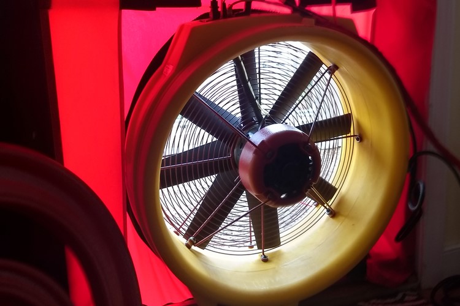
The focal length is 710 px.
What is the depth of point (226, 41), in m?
1.261
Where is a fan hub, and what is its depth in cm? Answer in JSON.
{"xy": [279, 164], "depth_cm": 138.8}
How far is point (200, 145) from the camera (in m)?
1.446
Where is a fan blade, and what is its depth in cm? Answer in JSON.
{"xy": [213, 205], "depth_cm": 146.4}
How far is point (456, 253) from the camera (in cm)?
172.0
